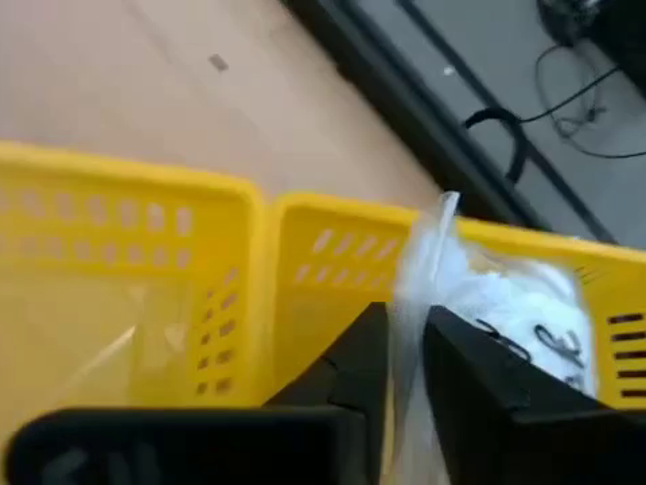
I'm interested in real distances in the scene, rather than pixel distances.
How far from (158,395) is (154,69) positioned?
12.4cm

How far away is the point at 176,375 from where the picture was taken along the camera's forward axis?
14.3cm

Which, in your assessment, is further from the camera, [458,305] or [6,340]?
[6,340]

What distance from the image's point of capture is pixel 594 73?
1.718 metres

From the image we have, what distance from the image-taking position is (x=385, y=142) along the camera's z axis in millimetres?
203

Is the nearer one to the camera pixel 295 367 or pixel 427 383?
pixel 427 383

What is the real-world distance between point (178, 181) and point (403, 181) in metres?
0.116

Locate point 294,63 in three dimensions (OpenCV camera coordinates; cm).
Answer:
(-1.3, -8.2, 20.1)

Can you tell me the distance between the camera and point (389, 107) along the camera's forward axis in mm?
201

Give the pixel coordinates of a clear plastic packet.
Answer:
[424, 275]

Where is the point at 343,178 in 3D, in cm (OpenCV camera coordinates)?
(1.0, -2.8, 19.0)

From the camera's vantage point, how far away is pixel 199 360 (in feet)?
0.462

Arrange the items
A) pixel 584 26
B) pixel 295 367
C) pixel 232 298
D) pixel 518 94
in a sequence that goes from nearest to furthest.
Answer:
pixel 232 298
pixel 295 367
pixel 518 94
pixel 584 26

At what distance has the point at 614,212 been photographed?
1.480 metres

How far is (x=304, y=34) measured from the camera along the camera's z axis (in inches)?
8.22

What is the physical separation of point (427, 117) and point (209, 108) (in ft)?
0.310

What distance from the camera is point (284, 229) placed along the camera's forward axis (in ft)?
0.394

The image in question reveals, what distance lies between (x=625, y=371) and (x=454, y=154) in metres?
0.114
